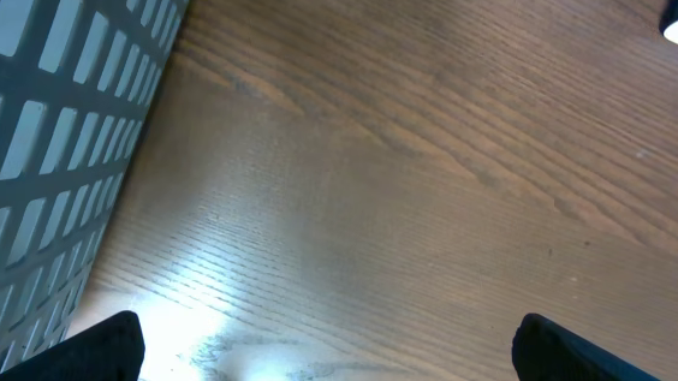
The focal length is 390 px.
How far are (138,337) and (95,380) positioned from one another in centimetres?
1.9

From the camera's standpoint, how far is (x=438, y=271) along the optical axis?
1.154ft

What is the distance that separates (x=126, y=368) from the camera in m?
0.087

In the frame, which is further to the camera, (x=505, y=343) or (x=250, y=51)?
(x=505, y=343)

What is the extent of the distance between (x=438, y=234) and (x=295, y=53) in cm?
19.7

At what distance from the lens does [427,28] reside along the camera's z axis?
1.087 feet

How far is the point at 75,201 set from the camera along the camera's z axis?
18.1cm

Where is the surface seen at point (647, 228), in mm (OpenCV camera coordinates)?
(298, 37, 383)

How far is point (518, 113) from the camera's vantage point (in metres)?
0.351

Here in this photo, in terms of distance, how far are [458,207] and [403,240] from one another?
2.28 inches

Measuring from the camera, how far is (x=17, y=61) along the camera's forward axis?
0.336ft

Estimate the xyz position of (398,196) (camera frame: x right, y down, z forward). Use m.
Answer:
(0.051, 0.005, 0.340)

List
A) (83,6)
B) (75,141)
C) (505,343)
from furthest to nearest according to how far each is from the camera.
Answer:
(505,343) > (75,141) > (83,6)

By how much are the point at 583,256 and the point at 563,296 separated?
0.139 ft

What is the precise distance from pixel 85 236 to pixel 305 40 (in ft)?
0.700

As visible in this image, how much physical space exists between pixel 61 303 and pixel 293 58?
0.235 meters

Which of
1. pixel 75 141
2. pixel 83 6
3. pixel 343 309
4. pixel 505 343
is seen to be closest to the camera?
pixel 83 6

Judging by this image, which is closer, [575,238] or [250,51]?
[250,51]

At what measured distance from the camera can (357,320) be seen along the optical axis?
344mm

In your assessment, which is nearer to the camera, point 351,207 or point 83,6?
point 83,6

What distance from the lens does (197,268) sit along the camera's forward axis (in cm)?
31.7

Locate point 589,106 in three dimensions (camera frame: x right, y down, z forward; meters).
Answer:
(0.228, -0.077, 0.362)

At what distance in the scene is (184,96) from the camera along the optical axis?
30.4 centimetres
